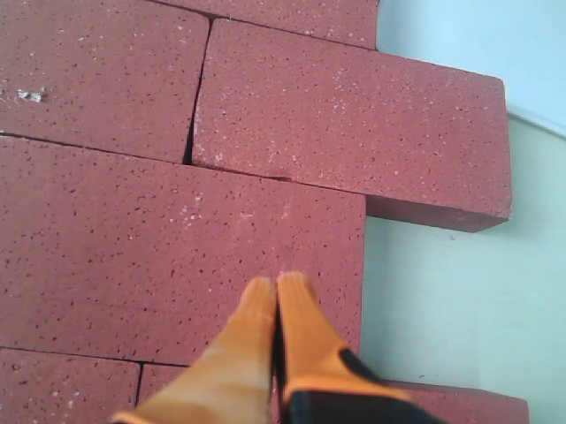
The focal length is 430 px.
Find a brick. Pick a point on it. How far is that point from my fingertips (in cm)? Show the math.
Where the fingertips would meet: pixel (279, 308), depth ≈ 12.0 cm
Brick: pixel (178, 256), depth ≈ 26.6 cm
Forward = object depth - fingertip depth = 26.6 - 12.0 = 14.6 cm
Right of the fingertips ≈ -6.3 cm
Down from the fingertips ≈ 0.7 cm
Total distance = sqrt(forward^2 + right^2 + down^2) = sqrt(14.6^2 + (-6.3)^2 + 0.7^2) = 15.9 cm
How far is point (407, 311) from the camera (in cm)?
33.6
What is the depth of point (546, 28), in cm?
44.5
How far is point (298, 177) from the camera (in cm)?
29.6
